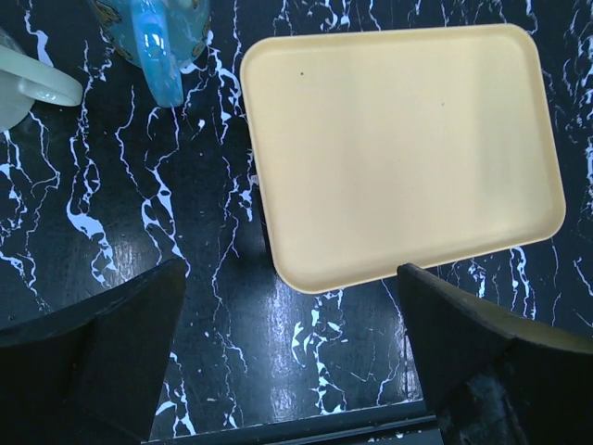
Does 8 cm of forward motion undershoot the handle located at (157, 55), in terms of where the gripper's fingertips end up?
=> yes
Considering only straight-line distance, is the light blue cup more than 20 cm from the gripper's fingertips?
=> no
Is the gripper located left or right of the handle in the camera view?
=> right
